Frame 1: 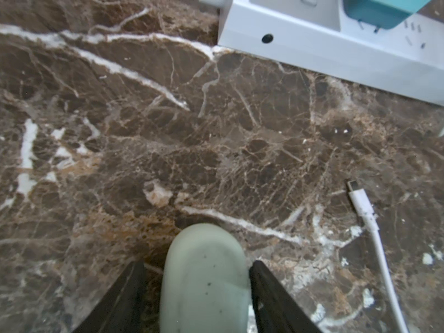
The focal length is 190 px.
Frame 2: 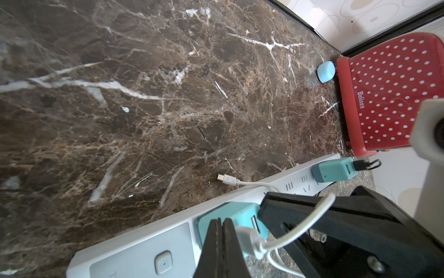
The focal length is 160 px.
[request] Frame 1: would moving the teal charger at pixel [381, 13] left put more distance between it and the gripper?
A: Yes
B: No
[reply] B
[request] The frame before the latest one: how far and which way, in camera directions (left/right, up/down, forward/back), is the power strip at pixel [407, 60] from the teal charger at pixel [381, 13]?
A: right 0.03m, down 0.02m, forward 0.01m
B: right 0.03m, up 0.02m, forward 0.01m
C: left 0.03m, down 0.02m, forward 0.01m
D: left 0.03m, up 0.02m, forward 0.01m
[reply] A
